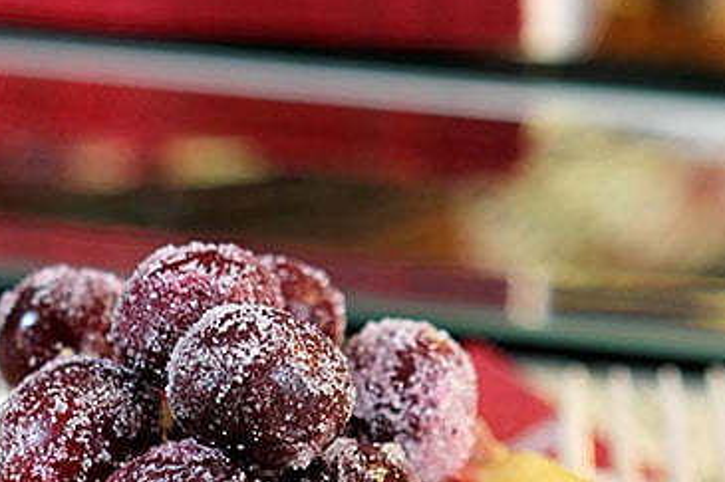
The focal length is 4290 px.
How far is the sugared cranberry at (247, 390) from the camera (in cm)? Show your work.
Edges: (165, 389), (353, 389)
Physical size ≈ 2.2 cm
Apparent size = 353 - 165 = 188 px
Depth = focal length * physical size / apparent size = 4290 * 2.2 / 188 = 50.2 cm
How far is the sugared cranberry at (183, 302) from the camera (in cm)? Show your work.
Edges: (111, 354), (259, 259)
Physical size ≈ 2.2 cm
Apparent size = sqrt((259 - 111)^2 + (354 - 259)^2) = 176 px
Depth = focal length * physical size / apparent size = 4290 * 2.2 / 176 = 53.6 cm
